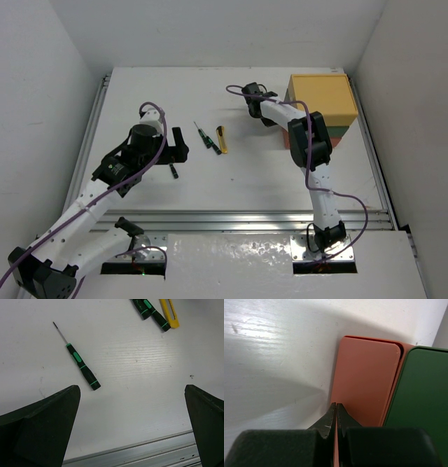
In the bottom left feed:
Question: I need to line up with the yellow-and-black utility knife located at 165,299. How far sideways in m?
Answer: Right by 0.064 metres.

Question: How much farther forward along the tool axis is the yellow-and-black utility knife located at 165,299 than the fingertips in m?
Answer: 0.275 metres.

